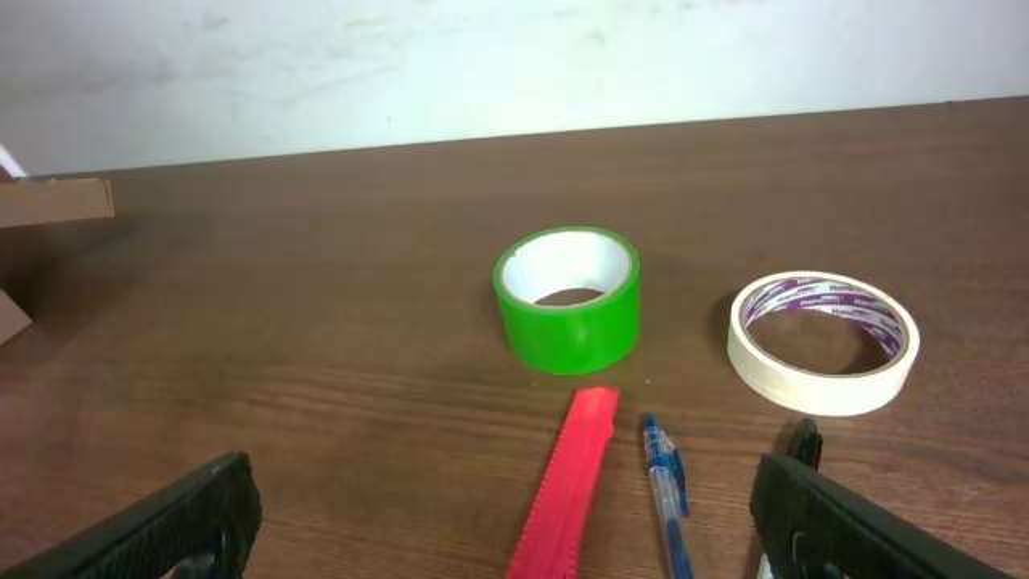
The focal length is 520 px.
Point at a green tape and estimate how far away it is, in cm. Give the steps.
Location: (569, 338)
Edges: (499, 300), (639, 300)
Apparent size = 639 - 499 = 140 px
Real size ≈ 8.2 cm
Distance = focal length · real size / apparent size = 520 · 8.2 / 140 = 30.5 cm
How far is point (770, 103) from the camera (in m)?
0.55
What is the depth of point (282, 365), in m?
0.37
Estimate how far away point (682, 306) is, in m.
0.35
